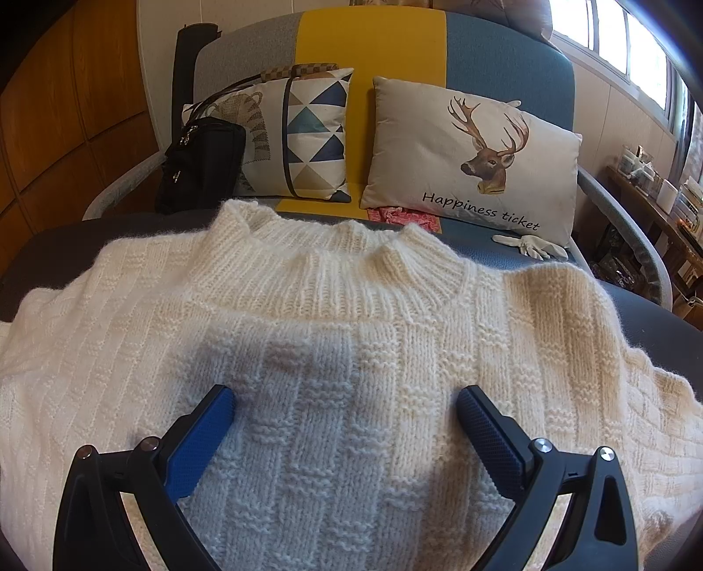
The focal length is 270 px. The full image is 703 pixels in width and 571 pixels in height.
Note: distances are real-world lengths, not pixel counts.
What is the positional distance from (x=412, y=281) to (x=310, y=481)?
0.11 m

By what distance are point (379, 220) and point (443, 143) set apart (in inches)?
8.61

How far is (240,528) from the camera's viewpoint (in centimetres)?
7.4

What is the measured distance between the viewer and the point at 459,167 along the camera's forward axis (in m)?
0.46

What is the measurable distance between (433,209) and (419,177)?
79 mm

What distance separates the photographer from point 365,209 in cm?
59.0

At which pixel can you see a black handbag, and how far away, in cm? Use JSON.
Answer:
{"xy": [198, 162], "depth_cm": 46.7}

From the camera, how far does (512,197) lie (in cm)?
46.3

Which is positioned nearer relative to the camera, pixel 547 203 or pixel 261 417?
pixel 261 417

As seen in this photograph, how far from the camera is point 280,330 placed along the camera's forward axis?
131 millimetres

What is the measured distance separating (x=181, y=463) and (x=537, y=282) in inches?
7.70

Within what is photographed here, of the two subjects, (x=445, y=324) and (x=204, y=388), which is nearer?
(x=204, y=388)

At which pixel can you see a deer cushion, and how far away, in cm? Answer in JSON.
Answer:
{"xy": [474, 158], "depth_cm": 44.2}

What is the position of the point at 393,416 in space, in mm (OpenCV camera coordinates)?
(20, 46, 106)

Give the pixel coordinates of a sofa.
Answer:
(369,40)

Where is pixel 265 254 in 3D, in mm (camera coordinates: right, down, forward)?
(-50, -32, 161)

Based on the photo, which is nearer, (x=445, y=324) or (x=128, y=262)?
(x=445, y=324)

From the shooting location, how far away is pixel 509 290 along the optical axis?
5.68 inches

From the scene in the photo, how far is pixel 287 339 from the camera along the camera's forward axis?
128 millimetres

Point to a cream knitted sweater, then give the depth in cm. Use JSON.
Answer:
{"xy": [342, 360], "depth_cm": 12.1}

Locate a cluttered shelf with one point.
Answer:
(650,193)

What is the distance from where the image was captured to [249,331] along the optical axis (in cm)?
13.1

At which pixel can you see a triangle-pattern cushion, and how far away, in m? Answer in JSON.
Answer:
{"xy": [307, 131], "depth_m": 0.493}
